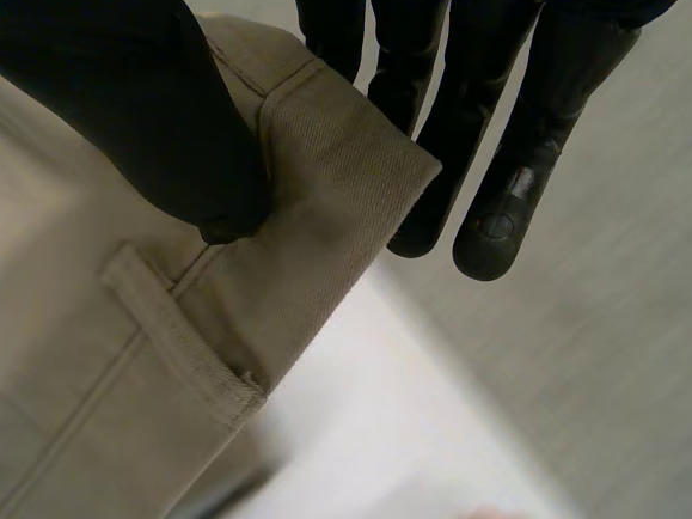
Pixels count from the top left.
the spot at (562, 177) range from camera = 0.545 m
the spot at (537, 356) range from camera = 0.580 m
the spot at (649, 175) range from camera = 0.508 m
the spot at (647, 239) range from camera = 0.516 m
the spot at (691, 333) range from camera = 0.508 m
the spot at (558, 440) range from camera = 0.580 m
